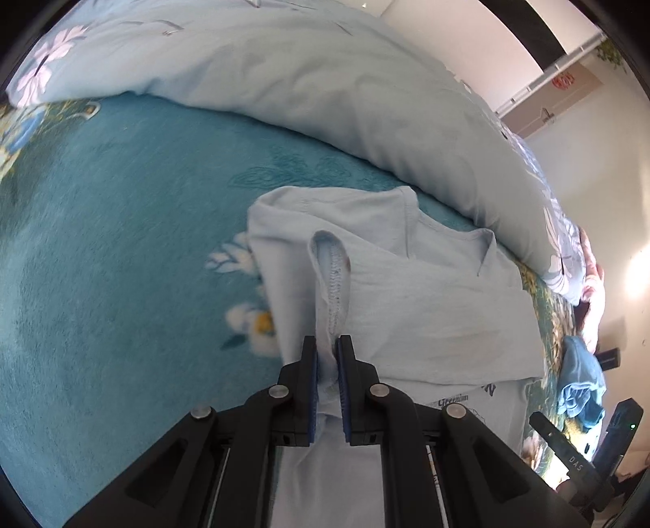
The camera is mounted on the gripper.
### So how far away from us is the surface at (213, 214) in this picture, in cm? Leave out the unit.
14.1

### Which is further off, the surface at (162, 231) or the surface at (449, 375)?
surface at (449, 375)

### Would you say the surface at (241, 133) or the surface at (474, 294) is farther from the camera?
surface at (474, 294)

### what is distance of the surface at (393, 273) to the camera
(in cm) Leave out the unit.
16.5

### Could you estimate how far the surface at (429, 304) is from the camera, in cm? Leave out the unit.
17.3

